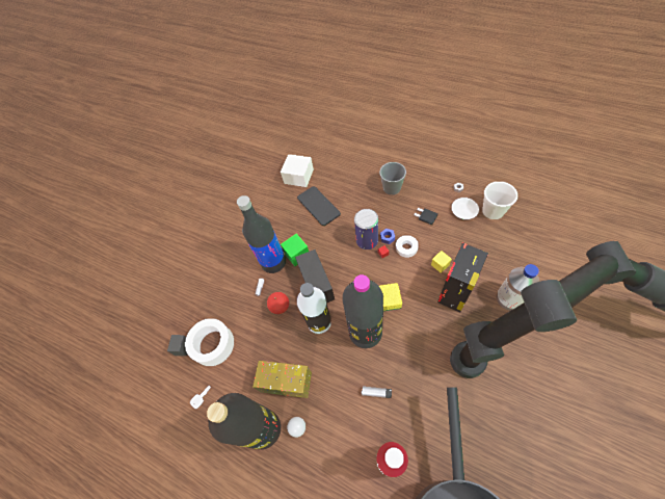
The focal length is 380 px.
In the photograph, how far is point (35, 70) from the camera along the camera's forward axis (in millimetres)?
1792

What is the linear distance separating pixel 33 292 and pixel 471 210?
1366mm

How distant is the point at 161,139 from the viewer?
1.460 m

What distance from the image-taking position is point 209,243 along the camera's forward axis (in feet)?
3.920

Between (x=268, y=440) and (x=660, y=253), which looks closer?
(x=268, y=440)

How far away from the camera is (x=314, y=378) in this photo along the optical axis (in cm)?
95.6

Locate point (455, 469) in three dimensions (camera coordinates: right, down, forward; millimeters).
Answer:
(237, 424, 732)

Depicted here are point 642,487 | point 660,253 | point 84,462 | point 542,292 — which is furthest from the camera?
point 660,253

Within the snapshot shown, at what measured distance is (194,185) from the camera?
1.324 meters

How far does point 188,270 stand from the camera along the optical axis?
1152mm

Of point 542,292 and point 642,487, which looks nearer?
point 542,292

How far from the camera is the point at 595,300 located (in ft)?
3.226

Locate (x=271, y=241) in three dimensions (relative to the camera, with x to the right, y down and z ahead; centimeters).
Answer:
(-16.0, -2.0, 99.7)

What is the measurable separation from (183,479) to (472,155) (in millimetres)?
1234

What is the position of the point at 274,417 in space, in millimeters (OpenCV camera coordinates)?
(-132, 385, 870)

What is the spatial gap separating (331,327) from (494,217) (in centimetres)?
57.9

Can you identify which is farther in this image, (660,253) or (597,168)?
(597,168)

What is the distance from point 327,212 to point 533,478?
84.5cm

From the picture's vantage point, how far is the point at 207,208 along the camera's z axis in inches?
49.89

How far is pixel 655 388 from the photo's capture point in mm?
870

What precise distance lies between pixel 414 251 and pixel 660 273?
1.766 feet

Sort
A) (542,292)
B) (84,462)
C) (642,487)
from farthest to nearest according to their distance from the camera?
1. (84,462)
2. (642,487)
3. (542,292)

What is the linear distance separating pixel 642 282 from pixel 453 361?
16.63 inches
